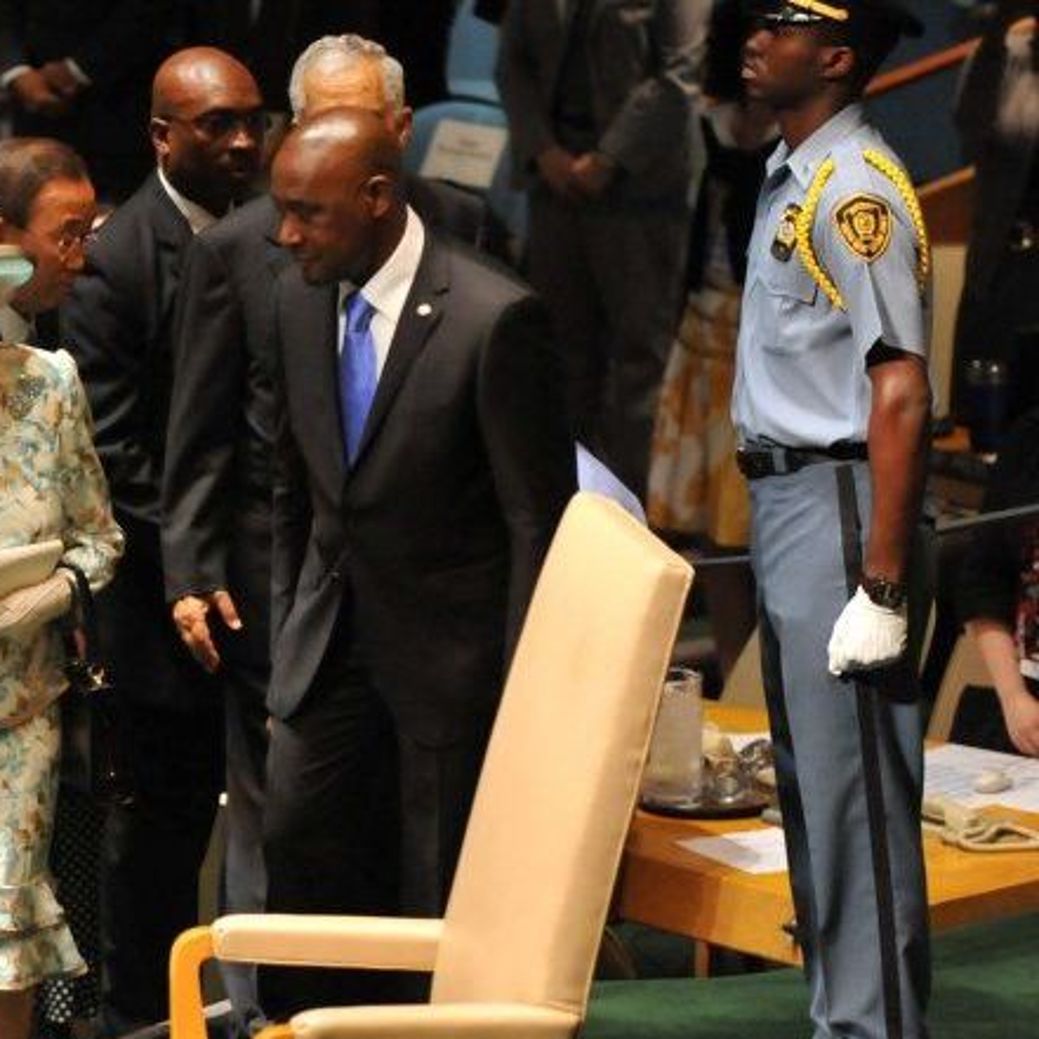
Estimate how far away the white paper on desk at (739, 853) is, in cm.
1052.3
